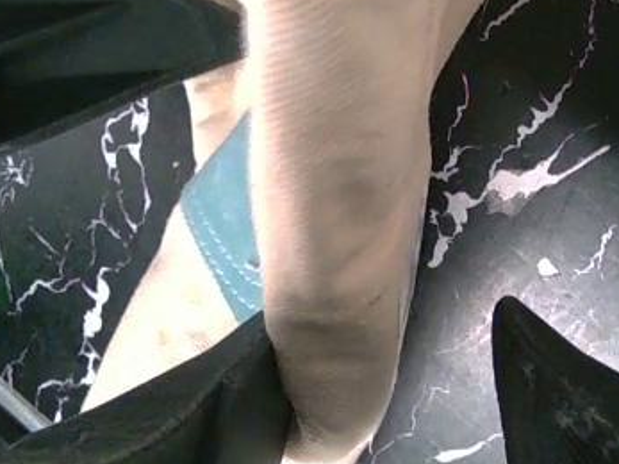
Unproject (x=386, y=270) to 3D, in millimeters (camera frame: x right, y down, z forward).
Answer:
(14, 7, 125)

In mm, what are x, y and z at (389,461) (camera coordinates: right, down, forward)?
(28, 79, 242)

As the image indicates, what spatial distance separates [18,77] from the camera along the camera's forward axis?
18.6 centimetres

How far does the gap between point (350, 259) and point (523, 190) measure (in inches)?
3.58

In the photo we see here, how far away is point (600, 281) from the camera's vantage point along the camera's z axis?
0.188 metres

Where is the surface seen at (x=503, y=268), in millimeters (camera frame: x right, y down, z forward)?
(57, 11, 202)

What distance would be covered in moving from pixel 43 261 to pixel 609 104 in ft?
0.748

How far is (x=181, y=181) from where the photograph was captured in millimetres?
253

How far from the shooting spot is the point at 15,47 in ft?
0.590

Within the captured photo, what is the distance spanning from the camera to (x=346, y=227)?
0.118 metres

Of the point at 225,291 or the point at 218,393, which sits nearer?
the point at 218,393

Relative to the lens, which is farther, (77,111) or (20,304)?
(20,304)

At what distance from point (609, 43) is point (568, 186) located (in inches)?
1.56

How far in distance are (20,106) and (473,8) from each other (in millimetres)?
118

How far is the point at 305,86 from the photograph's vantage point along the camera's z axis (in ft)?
0.352

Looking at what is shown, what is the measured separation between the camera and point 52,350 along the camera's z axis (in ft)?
1.028

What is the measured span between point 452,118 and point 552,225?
42 mm

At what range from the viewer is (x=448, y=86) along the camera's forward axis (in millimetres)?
195

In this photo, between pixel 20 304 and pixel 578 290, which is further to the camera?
pixel 20 304

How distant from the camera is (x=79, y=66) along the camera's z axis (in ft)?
0.629

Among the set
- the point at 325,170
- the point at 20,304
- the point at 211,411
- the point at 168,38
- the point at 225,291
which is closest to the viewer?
the point at 211,411

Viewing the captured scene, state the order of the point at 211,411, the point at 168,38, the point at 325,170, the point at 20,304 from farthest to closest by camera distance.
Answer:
the point at 20,304
the point at 168,38
the point at 325,170
the point at 211,411

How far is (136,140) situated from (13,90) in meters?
0.072
